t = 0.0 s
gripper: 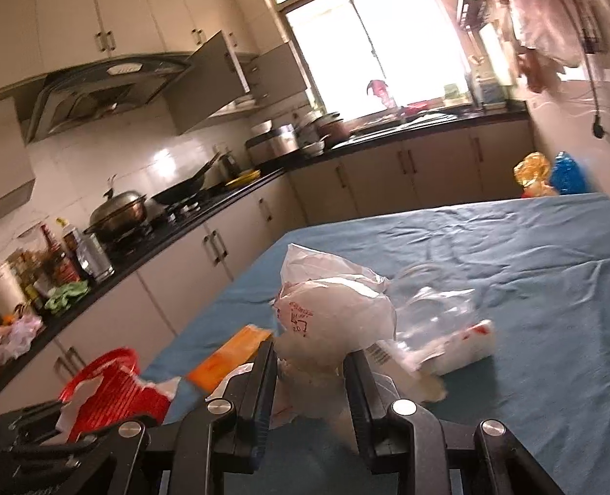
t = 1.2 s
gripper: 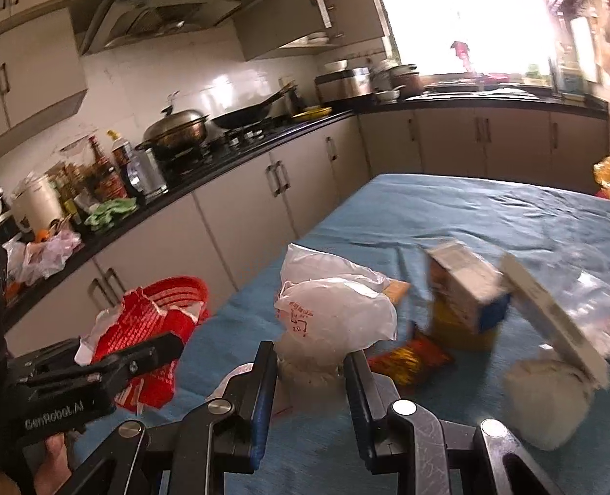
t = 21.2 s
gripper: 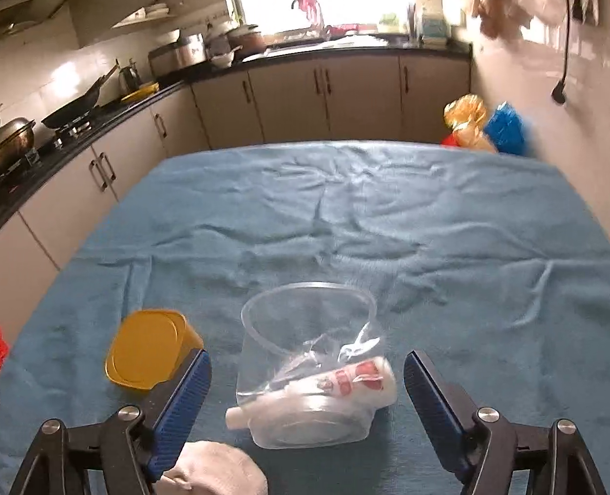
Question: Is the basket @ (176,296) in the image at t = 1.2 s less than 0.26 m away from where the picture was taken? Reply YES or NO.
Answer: NO

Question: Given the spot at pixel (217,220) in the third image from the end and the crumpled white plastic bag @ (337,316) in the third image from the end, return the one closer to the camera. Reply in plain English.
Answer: the crumpled white plastic bag @ (337,316) in the third image from the end

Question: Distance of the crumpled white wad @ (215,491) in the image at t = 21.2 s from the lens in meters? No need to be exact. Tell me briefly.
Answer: Estimated at 0.1 m.

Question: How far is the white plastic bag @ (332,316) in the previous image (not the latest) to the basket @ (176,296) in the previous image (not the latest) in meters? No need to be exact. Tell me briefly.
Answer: Around 0.4 m.

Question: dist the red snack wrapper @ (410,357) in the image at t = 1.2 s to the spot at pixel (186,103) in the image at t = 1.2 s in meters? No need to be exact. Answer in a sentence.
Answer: I'd say 1.6 m.

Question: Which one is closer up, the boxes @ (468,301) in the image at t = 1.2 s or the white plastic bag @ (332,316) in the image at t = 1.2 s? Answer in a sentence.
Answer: The closer one is the white plastic bag.

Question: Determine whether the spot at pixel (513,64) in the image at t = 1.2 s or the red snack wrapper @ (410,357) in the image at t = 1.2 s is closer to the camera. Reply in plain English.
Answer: The red snack wrapper @ (410,357) in the image at t = 1.2 s, I think.

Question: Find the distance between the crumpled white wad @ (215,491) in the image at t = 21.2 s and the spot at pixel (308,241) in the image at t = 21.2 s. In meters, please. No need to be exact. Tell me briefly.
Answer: 0.2 m or so.

